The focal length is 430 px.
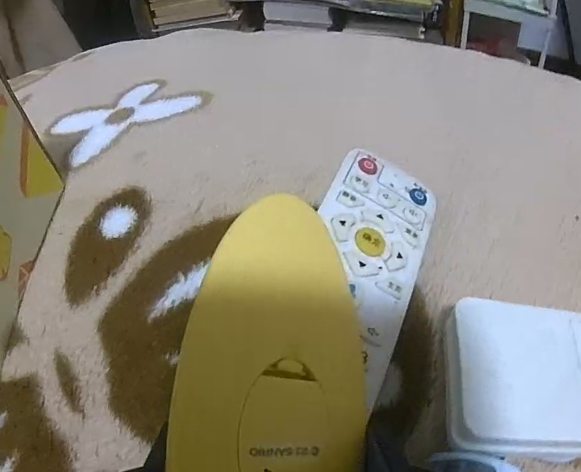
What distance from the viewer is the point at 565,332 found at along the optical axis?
0.384ft

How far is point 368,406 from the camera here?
0.400 feet

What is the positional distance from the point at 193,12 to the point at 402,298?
0.92m

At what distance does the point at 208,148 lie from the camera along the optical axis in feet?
0.69

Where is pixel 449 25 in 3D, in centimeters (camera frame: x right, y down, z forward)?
(34.0, -47.5, 81.4)

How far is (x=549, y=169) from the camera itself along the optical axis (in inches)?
7.52

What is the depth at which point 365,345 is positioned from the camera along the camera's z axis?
128mm

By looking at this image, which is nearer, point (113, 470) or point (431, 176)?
point (113, 470)

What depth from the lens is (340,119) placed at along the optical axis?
0.715ft

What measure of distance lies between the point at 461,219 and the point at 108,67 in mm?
297

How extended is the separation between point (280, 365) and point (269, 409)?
0.037 feet

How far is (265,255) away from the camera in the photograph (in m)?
0.12

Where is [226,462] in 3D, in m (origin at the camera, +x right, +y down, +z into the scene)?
(-0.015, 0.053, 0.090)

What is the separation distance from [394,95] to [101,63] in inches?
9.86

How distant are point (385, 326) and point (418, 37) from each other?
925 millimetres

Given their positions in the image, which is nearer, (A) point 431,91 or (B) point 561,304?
(B) point 561,304

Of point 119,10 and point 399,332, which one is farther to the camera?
point 119,10

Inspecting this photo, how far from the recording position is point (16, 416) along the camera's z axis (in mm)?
129

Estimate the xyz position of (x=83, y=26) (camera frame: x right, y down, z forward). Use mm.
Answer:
(-479, -530, 860)

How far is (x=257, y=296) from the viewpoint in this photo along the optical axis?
0.11 m

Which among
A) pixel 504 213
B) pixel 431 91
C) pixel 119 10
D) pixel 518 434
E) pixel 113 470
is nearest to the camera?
pixel 518 434

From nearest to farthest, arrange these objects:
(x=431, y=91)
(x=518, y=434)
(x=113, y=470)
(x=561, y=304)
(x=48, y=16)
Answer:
(x=518, y=434) → (x=113, y=470) → (x=561, y=304) → (x=431, y=91) → (x=48, y=16)

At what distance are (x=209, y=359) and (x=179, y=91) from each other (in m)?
0.21
